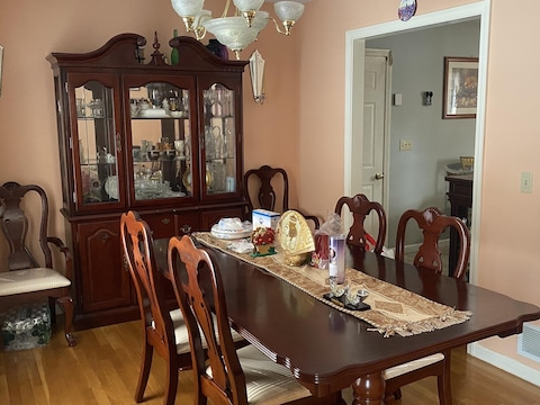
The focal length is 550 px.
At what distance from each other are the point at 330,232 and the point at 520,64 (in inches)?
58.2

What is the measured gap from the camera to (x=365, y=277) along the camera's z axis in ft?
7.91

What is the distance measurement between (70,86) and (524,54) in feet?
8.96

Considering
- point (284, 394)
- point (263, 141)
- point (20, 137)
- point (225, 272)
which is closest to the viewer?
point (284, 394)

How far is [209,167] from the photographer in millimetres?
4255

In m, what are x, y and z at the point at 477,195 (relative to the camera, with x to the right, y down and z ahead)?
(1.21, -0.04, 3.19)

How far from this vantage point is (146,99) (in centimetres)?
392

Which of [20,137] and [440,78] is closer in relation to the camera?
[20,137]

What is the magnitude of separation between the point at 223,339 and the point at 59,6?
9.75ft

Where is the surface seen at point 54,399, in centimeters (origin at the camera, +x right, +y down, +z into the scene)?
(-113, 104, 290)

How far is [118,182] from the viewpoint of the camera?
12.6 feet

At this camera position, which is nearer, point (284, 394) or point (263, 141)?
point (284, 394)

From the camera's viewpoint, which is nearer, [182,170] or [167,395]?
[167,395]

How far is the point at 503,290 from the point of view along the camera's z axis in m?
3.12

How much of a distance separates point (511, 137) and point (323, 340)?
1848 mm

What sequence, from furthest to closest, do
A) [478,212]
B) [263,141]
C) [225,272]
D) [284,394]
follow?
[263,141]
[478,212]
[225,272]
[284,394]

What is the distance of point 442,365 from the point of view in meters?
2.36

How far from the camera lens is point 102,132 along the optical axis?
3.80m

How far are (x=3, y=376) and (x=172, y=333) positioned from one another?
1370 mm

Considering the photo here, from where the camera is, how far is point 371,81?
191 inches

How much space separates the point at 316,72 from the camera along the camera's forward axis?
14.9 ft

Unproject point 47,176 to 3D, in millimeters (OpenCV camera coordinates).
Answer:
(-1587, -189, 3938)

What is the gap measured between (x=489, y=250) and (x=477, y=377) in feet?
2.37
